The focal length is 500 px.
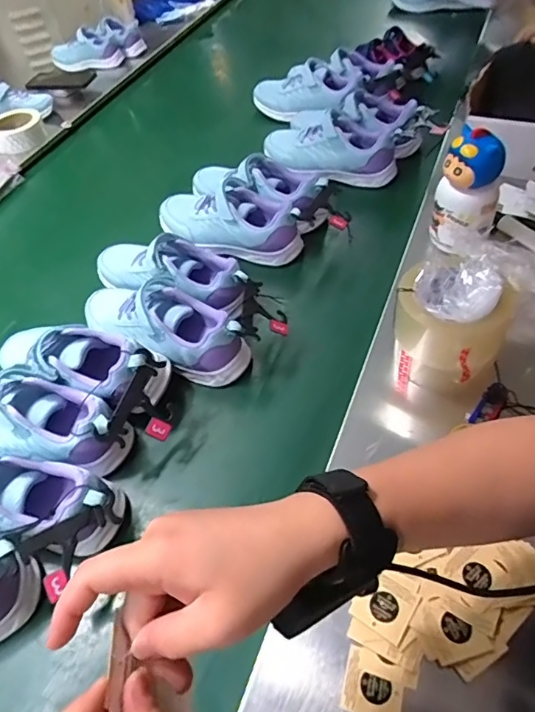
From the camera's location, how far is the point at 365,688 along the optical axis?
0.391m

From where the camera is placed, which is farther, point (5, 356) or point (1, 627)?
point (5, 356)

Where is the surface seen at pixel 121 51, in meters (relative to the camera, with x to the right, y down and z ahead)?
(-0.350, -0.730, 1.166)

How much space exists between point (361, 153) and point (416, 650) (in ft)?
2.231

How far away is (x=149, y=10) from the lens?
1312 mm

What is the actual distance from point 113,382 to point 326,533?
0.345m

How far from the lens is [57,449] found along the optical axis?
525 millimetres

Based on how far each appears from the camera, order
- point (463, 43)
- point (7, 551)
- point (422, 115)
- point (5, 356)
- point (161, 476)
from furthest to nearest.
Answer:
point (463, 43), point (422, 115), point (5, 356), point (161, 476), point (7, 551)

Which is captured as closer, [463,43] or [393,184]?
[393,184]

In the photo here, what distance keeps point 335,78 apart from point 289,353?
57.8 centimetres

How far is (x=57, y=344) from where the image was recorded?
1.912 feet

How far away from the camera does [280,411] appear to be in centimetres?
61.1

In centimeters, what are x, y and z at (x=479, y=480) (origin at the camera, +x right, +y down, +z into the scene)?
(12.4, 7.3, 29.3)

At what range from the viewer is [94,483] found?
476 mm

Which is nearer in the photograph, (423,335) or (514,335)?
(423,335)

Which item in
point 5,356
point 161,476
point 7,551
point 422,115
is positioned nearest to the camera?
point 7,551

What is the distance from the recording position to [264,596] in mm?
234

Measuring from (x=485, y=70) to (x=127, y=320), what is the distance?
0.676 metres

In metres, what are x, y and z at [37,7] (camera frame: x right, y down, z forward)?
(-0.558, -0.844, 1.176)

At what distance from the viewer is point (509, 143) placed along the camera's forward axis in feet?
2.394

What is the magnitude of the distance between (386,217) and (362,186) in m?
0.075

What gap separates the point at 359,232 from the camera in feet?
2.533

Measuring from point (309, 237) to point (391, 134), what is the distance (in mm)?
210
